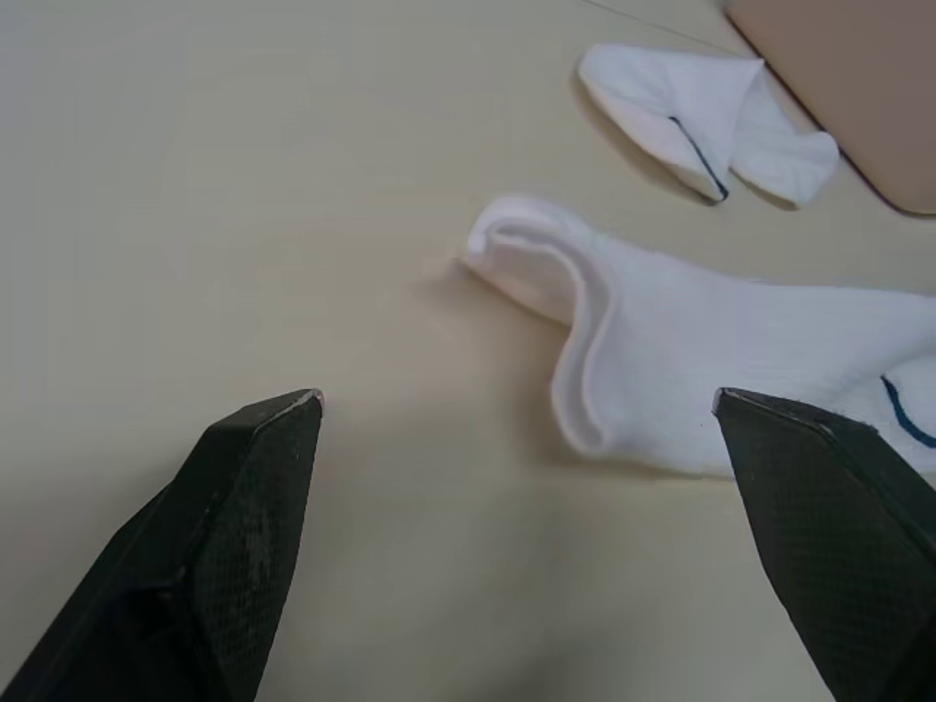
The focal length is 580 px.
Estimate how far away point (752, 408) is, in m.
0.089
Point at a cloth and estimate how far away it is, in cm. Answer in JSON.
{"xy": [704, 113], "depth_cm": 27.3}
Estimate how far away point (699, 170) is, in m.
0.239
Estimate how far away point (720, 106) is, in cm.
28.4
